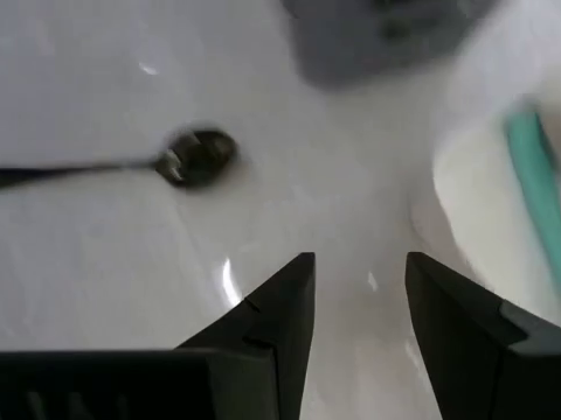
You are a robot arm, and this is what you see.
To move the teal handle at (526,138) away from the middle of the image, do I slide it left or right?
right
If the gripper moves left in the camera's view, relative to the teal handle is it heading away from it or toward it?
away from it
